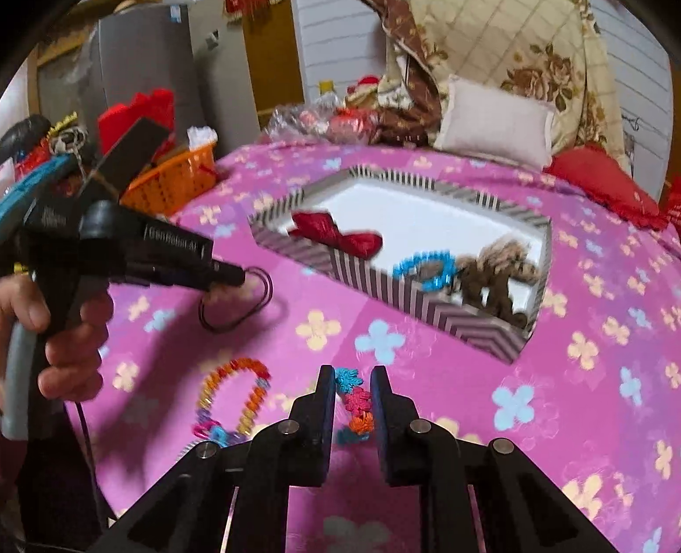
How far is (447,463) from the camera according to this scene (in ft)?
0.171

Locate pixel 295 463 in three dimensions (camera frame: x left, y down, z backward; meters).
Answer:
(0.013, 0.051, -0.061)

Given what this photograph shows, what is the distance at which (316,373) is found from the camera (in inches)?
7.53

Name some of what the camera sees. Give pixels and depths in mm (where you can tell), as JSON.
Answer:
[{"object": "red cushion", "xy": [604, 183]}, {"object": "pillow", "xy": [494, 121], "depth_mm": 698}, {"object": "box", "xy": [389, 284], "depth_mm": 218}]

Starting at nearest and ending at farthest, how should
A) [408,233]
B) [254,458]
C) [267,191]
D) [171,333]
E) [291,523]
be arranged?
[254,458] < [291,523] < [171,333] < [408,233] < [267,191]

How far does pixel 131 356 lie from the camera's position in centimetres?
21.9

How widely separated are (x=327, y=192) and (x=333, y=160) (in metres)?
0.267

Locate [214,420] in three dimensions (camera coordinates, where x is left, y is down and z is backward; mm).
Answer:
(95, 103, -164)

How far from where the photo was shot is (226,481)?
54 millimetres

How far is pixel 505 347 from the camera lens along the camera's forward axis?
6.50 inches

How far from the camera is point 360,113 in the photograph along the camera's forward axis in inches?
35.39

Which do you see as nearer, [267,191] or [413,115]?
[267,191]

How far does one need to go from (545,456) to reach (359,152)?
73.7cm

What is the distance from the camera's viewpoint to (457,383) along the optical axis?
170 millimetres

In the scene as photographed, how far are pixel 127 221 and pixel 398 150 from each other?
0.710 metres

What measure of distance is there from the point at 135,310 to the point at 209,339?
0.155m

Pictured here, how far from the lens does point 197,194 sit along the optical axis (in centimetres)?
58.0

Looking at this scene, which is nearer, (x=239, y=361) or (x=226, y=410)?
(x=226, y=410)
